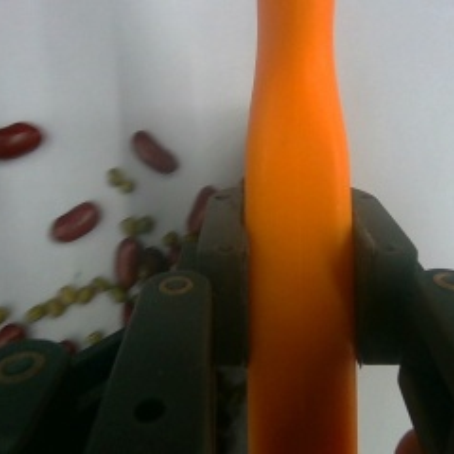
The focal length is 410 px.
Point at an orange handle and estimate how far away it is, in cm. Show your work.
Location: (301, 366)
Opposite edges: (246, 228), (351, 226)
Size in pixels = √((351 - 246)² + (228 - 226)²) = 105 px
Actual size ≈ 1.9 cm
Distance from the camera = focal length × actual size / size in pixels = 410 × 1.9 / 105 = 7.4 cm
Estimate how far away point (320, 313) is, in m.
0.07
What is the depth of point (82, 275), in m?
0.12
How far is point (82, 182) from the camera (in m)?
0.12
